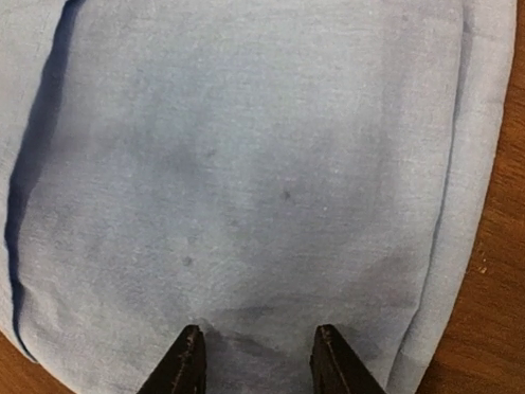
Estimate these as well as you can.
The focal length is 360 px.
Input: fingertips to the shirt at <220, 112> under 100 mm? Return a boolean.
Output: True
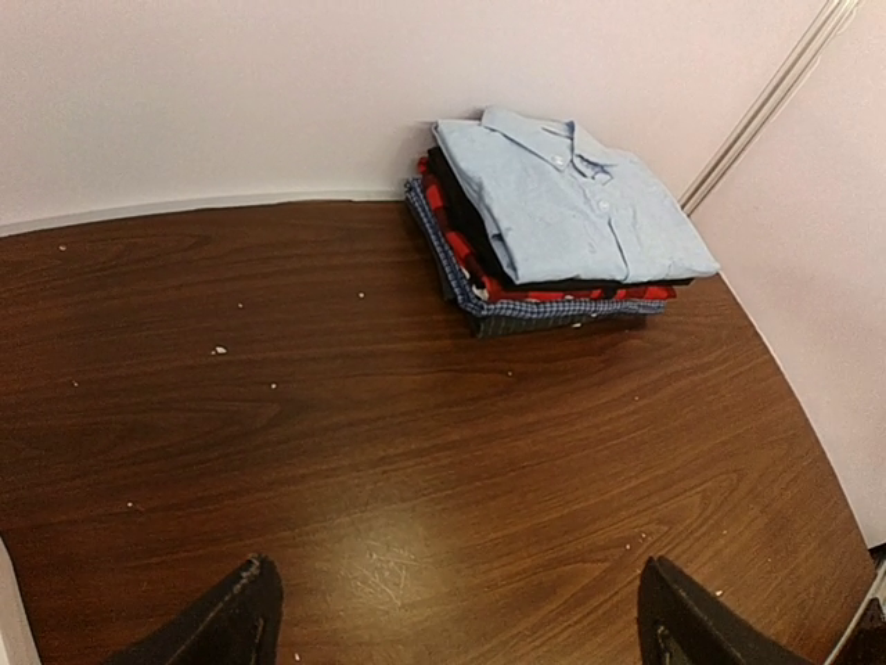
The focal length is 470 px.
Input: fingertips to the blue cloth at <573, 208> under 300 mm? Return a boolean.
Output: False
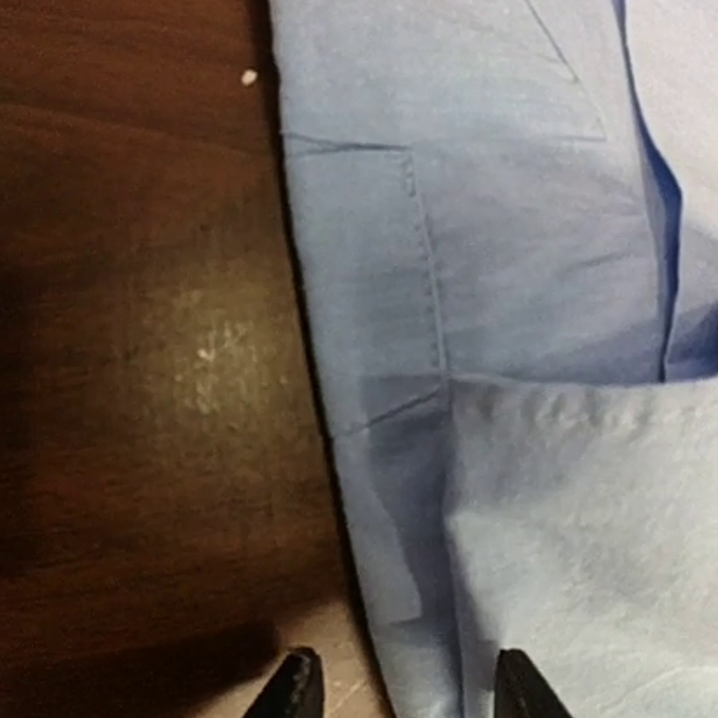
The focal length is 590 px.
Input: fingertips to the blue cloth at <556, 180> under 200 mm? Return a boolean.
Output: True
